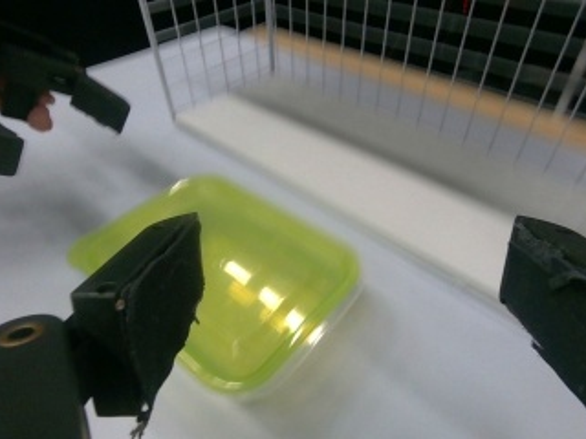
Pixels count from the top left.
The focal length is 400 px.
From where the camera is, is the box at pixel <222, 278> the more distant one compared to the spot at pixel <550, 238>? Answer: yes
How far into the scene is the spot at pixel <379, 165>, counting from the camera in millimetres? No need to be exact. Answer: around 355 mm
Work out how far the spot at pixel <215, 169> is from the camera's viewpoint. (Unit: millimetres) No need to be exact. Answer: around 386 mm
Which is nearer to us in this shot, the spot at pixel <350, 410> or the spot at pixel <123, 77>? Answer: the spot at pixel <350, 410>
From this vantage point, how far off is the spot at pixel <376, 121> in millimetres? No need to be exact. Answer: around 411 mm
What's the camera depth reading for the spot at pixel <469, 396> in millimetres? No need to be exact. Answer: around 217 mm
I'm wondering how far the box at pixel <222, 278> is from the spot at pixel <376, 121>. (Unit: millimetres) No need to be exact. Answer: around 235 mm
